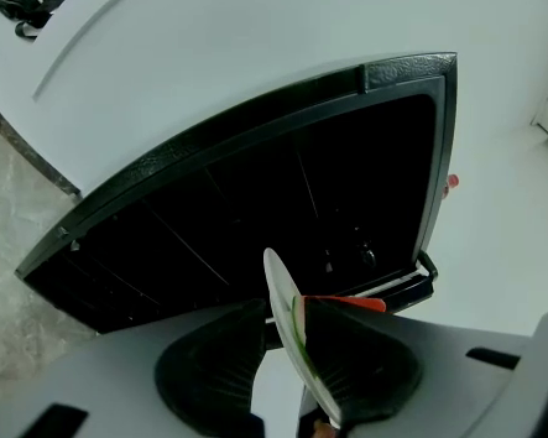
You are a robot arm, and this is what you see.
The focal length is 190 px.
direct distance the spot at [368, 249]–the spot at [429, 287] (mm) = 142
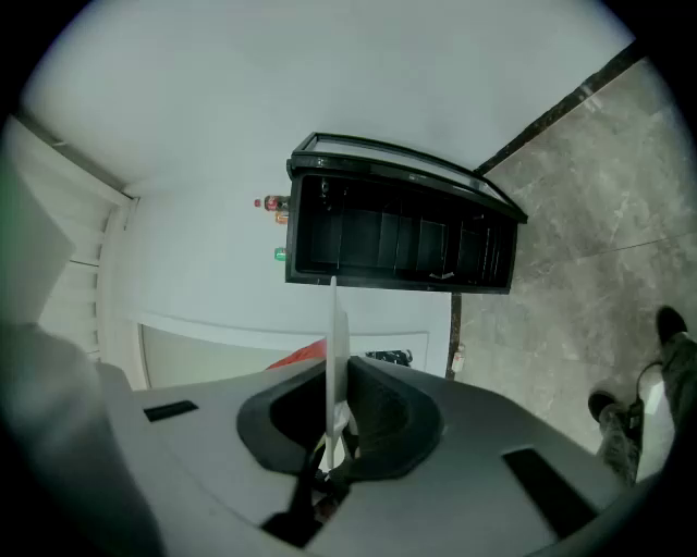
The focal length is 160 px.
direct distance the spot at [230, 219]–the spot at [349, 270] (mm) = 715
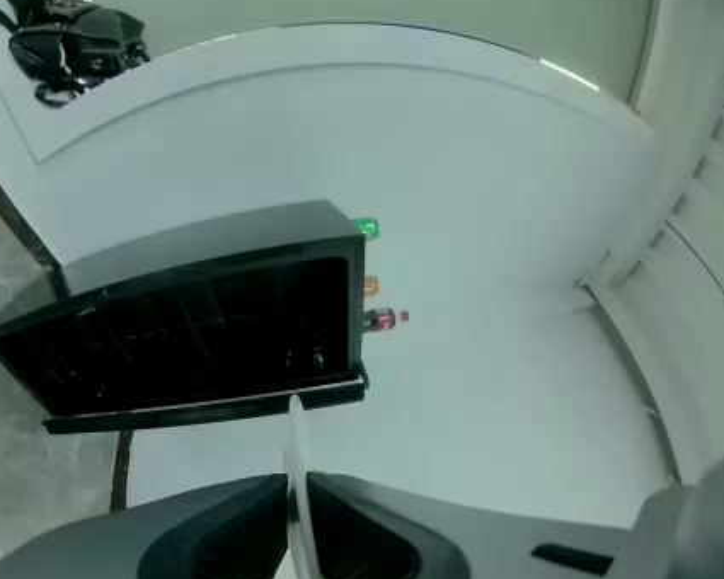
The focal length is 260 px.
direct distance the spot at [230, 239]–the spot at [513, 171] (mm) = 898
